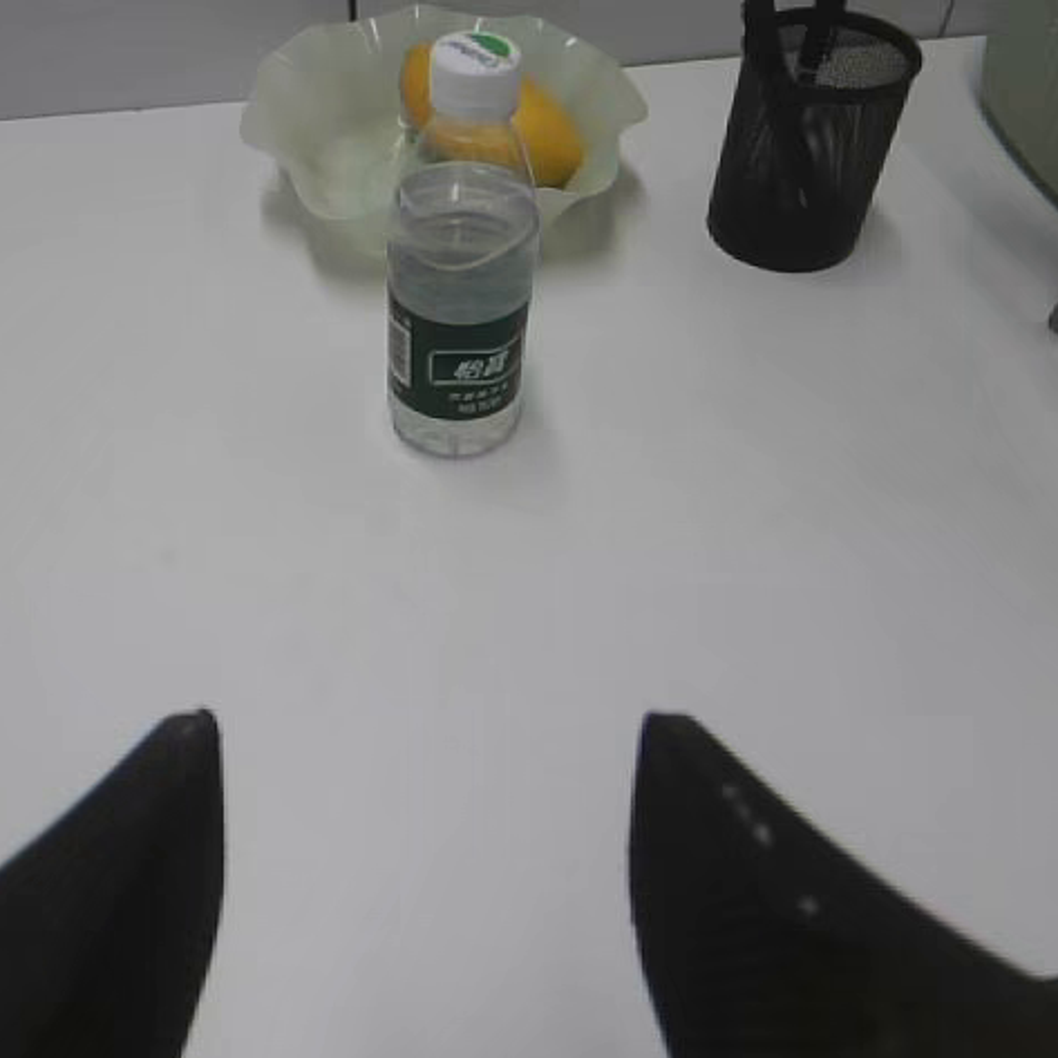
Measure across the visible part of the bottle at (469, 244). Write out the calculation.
Actual span ~ 5.5 cm
Edges: (391, 236), (535, 252)
Span in the image = sqrt((535 - 391)**2 + (252 - 236)**2) = 145 px
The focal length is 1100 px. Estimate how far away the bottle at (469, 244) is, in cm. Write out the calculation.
Depth = focal length * actual span / span in the image = 1100 * 5.5 / 145 = 41.7 cm
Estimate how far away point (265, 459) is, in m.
0.48
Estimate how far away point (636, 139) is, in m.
0.65
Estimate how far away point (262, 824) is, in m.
0.37
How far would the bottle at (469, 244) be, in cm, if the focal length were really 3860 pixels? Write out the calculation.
Depth = focal length * actual span / span in the image = 3860 * 5.5 / 145 = 146.4 cm
